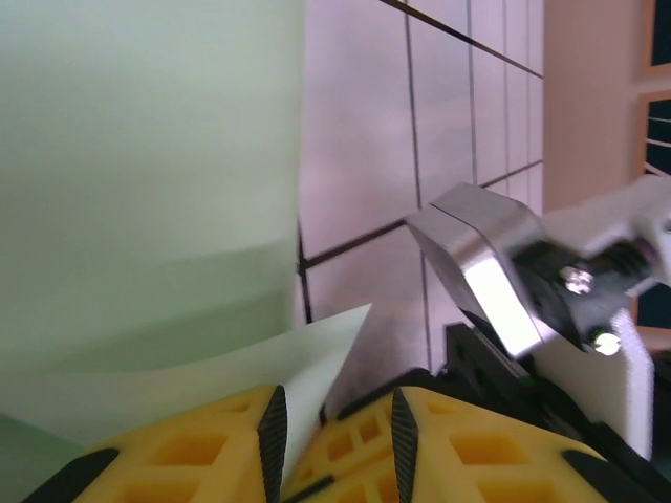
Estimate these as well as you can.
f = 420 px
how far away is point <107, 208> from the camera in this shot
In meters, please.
Around 0.088 meters
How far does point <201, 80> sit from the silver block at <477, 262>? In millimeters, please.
Around 83 millimeters
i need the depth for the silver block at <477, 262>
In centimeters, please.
Around 10.0 centimeters
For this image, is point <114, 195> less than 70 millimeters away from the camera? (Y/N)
N
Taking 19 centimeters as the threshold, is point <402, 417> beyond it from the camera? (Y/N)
N
